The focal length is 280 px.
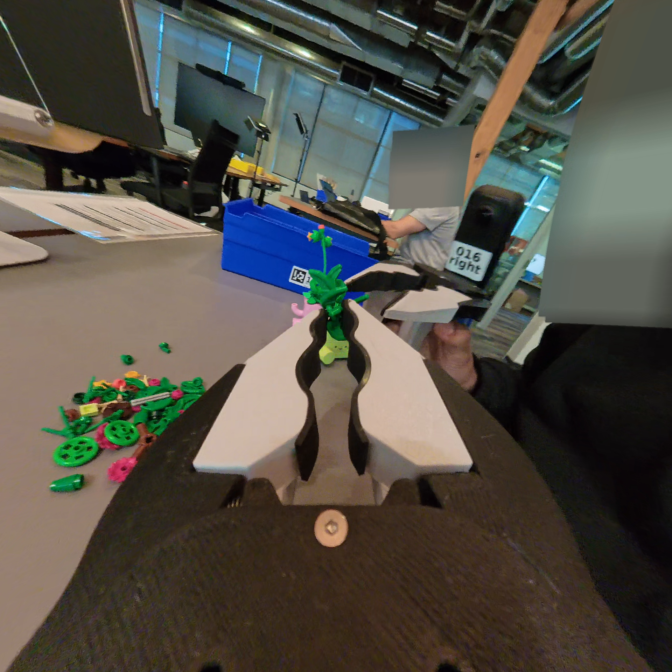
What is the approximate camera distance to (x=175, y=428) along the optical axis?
7.2 cm

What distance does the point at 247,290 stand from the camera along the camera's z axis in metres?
0.438

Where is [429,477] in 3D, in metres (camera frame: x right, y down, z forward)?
(0.021, 0.031, 0.062)

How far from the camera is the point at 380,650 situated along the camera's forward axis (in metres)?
0.038

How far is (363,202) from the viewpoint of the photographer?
2.546 m

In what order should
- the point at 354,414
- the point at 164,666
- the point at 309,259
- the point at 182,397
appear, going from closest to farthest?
the point at 164,666
the point at 354,414
the point at 182,397
the point at 309,259

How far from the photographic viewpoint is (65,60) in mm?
261

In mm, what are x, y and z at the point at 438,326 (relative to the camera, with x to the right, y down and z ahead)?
(86, -8, 236)

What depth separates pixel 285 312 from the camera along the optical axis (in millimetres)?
419

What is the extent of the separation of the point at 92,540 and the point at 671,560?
275mm

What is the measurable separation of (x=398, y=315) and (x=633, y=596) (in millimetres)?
204

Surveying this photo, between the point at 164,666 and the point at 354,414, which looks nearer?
the point at 164,666

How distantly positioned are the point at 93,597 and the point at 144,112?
46.4 centimetres

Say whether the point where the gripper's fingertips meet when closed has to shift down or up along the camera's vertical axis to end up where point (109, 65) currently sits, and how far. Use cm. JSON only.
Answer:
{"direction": "up", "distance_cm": 26.9}

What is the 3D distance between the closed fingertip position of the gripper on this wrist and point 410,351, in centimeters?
6.2

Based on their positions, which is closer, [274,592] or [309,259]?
[274,592]

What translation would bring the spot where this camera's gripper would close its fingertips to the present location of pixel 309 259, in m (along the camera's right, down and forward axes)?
(-0.045, -0.113, 0.317)

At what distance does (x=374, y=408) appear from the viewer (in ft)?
0.258

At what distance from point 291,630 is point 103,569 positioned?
0.035 metres

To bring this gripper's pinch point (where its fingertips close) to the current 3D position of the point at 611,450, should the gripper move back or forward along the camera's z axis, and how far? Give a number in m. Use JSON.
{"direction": "forward", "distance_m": 0.061}

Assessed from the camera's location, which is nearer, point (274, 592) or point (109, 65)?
point (274, 592)

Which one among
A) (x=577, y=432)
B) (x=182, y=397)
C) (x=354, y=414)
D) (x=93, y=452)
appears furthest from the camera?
(x=577, y=432)

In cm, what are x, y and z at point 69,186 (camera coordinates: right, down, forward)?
(-213.6, -120.2, 226.0)

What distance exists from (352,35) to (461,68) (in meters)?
1.645

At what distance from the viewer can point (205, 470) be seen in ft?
0.208

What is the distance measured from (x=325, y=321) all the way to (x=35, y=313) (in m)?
0.273

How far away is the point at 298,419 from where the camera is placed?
0.075m
